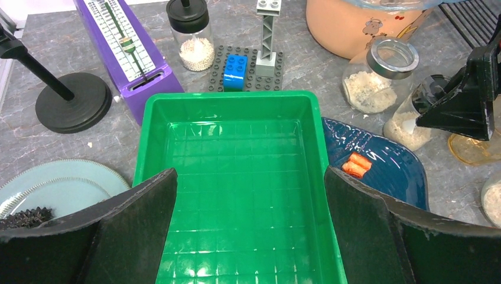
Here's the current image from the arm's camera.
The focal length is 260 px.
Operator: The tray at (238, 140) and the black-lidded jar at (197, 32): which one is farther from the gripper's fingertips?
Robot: black-lidded jar
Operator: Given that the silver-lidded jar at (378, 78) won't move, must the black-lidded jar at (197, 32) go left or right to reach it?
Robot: right
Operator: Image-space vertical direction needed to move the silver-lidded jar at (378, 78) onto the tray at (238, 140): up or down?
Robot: down
